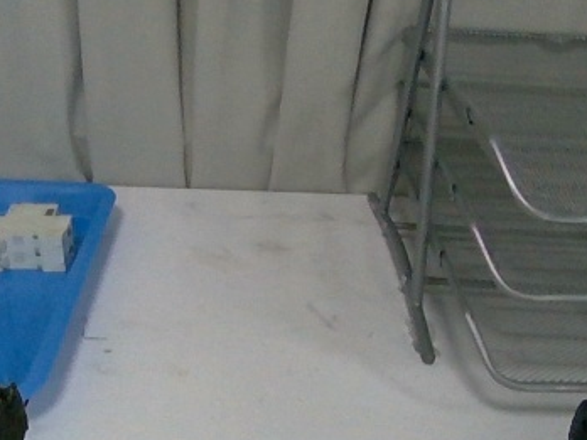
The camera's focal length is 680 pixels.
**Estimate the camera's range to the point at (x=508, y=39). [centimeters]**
66.1 centimeters, roughly.

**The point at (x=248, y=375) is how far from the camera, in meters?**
0.485 meters from the camera.

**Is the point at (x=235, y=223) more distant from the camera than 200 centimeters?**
no

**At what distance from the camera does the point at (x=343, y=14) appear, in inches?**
Somewhere near 24.9 inches.

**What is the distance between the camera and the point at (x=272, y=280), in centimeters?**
Maybe 59.4 centimeters.

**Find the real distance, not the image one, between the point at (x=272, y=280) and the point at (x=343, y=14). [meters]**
0.252 meters or so.

